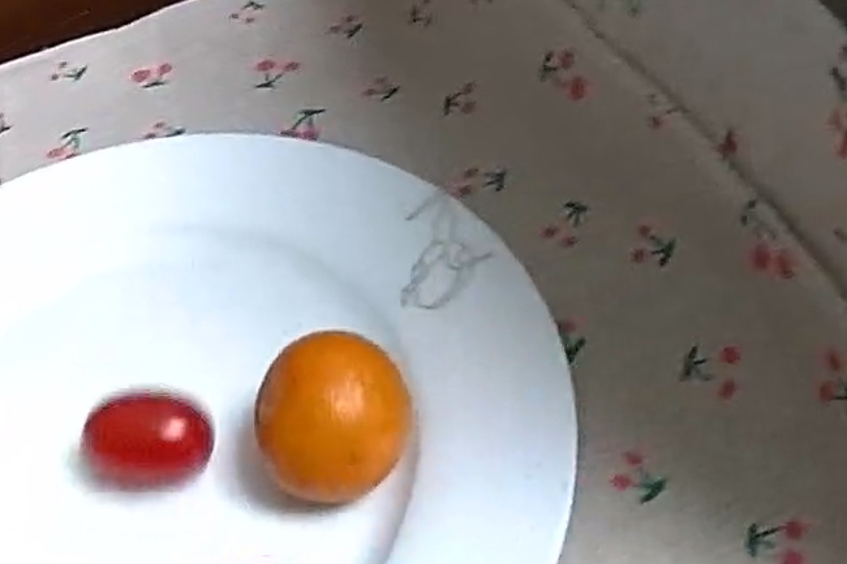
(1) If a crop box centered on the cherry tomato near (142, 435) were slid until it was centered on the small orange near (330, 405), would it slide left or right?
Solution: right
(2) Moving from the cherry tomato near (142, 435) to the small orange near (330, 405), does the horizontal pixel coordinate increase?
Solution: yes
